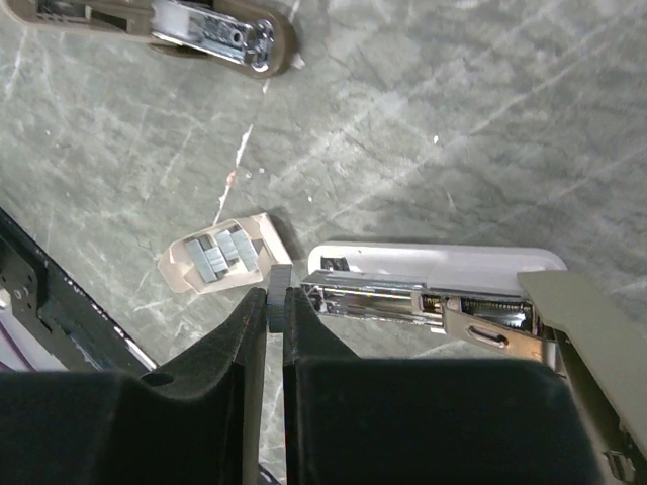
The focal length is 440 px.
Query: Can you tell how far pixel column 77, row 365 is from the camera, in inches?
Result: 15.6 inches
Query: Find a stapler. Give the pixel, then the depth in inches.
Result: column 434, row 265, 6.7 inches
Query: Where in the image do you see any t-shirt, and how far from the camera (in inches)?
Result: Not in the image
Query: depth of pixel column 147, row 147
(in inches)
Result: 9.7 inches
